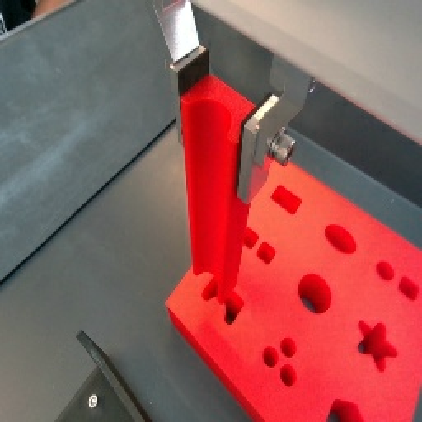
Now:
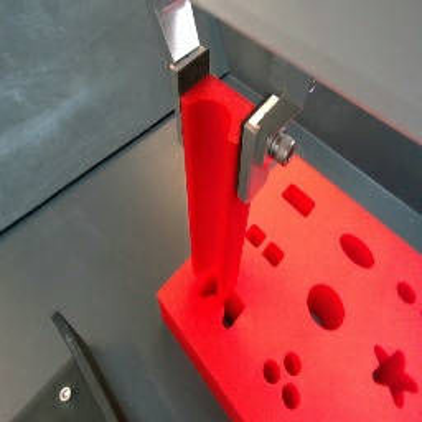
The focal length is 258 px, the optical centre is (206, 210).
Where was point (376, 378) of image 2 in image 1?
[361, 349]
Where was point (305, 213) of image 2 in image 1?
[293, 211]
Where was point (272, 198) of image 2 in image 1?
[262, 201]
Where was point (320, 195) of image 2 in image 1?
[306, 192]
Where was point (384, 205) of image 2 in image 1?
[367, 190]
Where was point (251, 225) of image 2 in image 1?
[245, 228]
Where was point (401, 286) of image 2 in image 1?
[381, 265]
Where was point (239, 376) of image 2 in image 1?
[243, 364]
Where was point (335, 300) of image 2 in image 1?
[323, 286]
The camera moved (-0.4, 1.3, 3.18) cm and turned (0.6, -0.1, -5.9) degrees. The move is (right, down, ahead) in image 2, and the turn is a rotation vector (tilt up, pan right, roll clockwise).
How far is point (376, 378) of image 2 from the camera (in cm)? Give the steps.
Same point in image 1: (361, 349)
Lens distortion: small, but non-square pixels can throw off triangulation
Estimated depth: about 24.8 cm
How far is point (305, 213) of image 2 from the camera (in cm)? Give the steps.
Same point in image 1: (293, 211)
Lens distortion: small
Without the rotation = (293, 211) rotated by (-0.6, 0.1, 5.9) degrees = (293, 223)
Parallax in x = 293 - 305 = -12 px
Pixels from centre = 293 - 206 = 87 px
Depth = (focal length * move right - pixels from centre * move ahead) / parallax = (258 * (-0.4) - 87 * 3.18) / (-12) = (-103.2 - 276.66) / (-12) = -379.86 / (-12) = 31.7 cm
